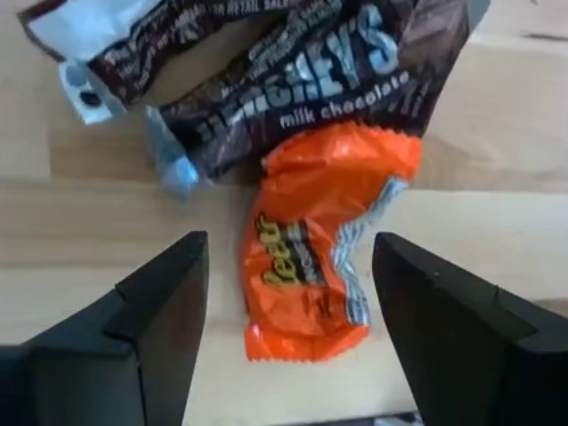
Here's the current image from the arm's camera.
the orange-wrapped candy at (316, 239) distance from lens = 0.11 m
